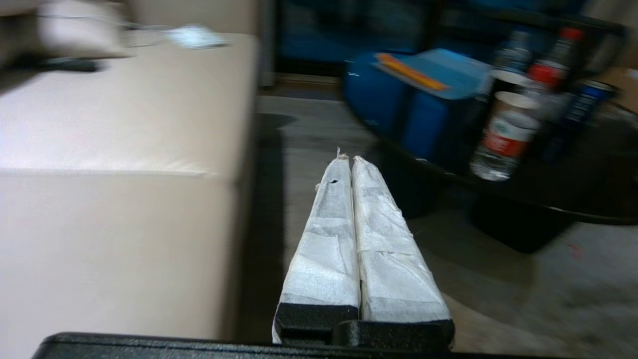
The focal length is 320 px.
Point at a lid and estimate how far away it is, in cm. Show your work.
Location: (544, 74)
Edge pixels: (529, 68), (558, 80)
Apparent size = √((558 − 529)² + (80 − 68)²) = 31 px
Real size ≈ 8.6 cm
Distance from the camera = focal length × real size / apparent size = 320 × 8.6 / 31 = 88.8 cm
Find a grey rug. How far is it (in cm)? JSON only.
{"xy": [546, 303], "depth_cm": 92.6}
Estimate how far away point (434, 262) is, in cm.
99.8
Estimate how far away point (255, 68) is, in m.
0.97
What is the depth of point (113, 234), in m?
0.42
